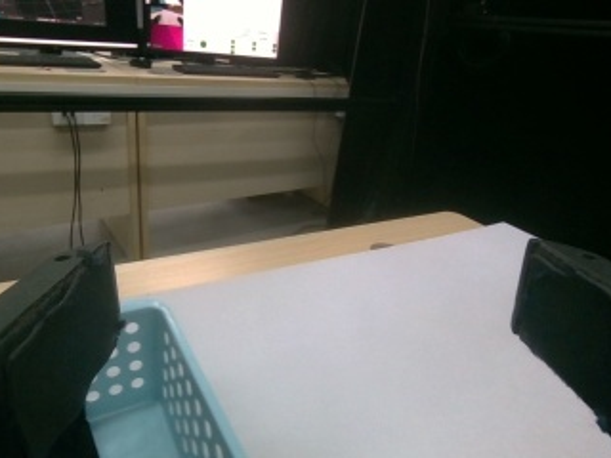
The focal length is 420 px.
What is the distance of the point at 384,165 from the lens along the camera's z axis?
65.07 inches

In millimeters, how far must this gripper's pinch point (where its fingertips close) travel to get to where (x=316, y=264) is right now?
399

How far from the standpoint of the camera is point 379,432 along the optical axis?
1.015 ft

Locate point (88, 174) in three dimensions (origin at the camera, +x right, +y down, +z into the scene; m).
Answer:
(-0.725, -0.182, 1.329)

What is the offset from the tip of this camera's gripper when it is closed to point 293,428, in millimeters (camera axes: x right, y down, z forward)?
(-10, 137, 186)

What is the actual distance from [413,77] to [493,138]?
1.130ft

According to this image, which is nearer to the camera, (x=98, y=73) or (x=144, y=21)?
(x=98, y=73)

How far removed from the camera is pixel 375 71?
1.47 metres

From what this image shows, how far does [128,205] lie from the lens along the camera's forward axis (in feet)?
4.80

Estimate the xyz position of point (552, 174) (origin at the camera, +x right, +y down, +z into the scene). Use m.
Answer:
(0.676, -0.149, 1.189)

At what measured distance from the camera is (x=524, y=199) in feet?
4.19

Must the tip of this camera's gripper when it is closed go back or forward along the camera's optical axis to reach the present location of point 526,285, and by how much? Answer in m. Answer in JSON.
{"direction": "back", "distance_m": 0.027}

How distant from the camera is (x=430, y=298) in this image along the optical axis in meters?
0.48

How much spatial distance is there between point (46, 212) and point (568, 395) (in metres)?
1.43

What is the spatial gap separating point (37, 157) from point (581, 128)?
5.035ft

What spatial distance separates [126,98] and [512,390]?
96.8cm

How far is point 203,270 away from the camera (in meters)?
0.50

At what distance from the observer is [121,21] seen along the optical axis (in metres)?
1.50

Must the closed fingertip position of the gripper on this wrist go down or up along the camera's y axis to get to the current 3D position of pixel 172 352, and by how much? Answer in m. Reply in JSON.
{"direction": "down", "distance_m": 0.069}

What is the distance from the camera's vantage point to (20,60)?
1250 mm

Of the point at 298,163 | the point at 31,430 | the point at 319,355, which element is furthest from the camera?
the point at 298,163

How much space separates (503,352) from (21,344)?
43.9 centimetres

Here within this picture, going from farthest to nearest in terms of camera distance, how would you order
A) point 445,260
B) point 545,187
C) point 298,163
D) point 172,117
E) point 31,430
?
point 298,163, point 172,117, point 545,187, point 445,260, point 31,430

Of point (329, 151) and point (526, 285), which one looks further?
point (329, 151)

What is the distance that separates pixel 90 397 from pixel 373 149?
1.47m

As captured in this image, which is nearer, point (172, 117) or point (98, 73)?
point (98, 73)

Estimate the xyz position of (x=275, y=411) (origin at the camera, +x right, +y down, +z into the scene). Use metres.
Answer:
(-0.023, 0.138, 0.311)
